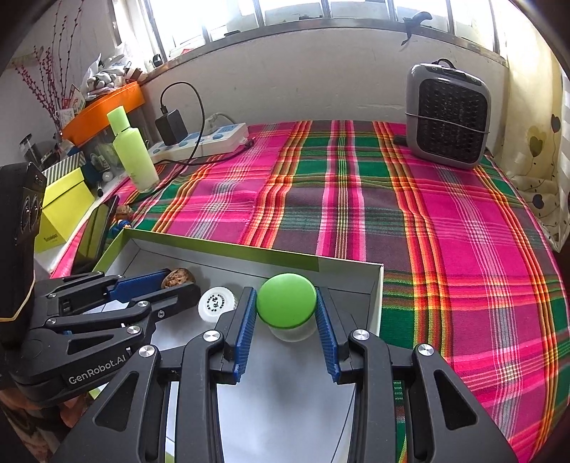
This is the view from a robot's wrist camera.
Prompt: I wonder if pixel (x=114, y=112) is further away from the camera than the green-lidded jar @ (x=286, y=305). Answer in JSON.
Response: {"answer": true}

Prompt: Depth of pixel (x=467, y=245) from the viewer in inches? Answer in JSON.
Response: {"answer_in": 6}

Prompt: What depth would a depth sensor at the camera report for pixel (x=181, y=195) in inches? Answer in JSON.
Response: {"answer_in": 11}

